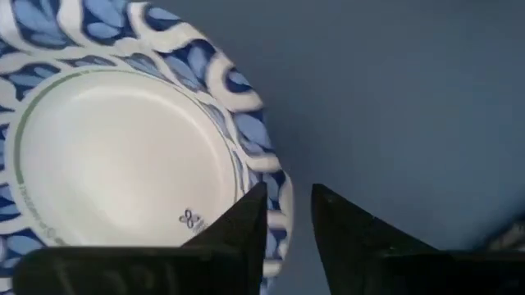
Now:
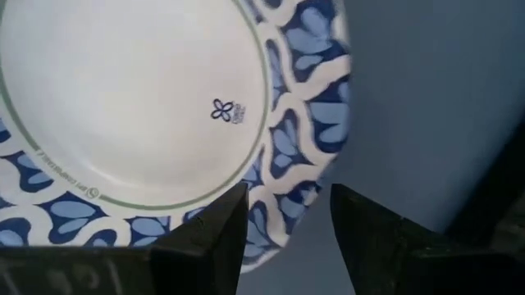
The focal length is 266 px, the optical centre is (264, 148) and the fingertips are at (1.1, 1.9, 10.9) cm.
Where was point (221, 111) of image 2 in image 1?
[188, 219]
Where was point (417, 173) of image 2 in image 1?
out of view
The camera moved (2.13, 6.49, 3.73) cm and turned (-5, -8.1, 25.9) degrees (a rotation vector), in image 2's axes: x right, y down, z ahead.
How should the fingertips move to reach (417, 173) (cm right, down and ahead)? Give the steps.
Same point in image 1: out of view, so can't triangulate
Depth ≈ 16.1 cm
Right of the camera = (x - centre x) × depth / focal length = (417 - 264) × 16.1 / 266 = 9.3 cm
Down from the camera = (y - centre y) × depth / focal length = (173 - 148) × 16.1 / 266 = 1.5 cm
From the fingertips = (right, down, depth) - fingertips = (9.3, 1.5, 16.1) - (1.1, 1.9, 10.9) = (8.2, -0.4, 5.2) cm
Would the fingertips close on that exact spot? no
